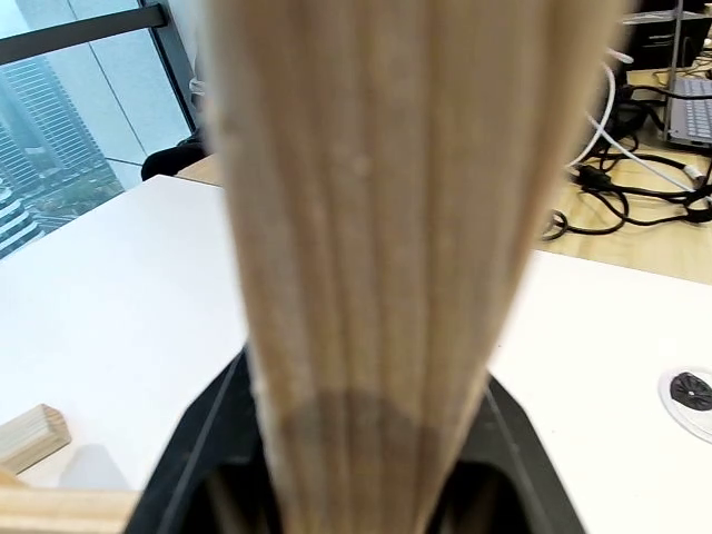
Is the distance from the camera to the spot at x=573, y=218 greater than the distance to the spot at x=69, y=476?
Yep
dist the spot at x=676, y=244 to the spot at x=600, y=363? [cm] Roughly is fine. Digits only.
18
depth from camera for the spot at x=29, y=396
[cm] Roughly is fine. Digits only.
26
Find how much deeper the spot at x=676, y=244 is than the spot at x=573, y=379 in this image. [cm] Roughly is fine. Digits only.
8
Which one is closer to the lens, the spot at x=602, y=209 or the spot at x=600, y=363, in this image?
spot at x=600, y=363
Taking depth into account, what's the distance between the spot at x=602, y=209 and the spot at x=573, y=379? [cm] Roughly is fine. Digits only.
23
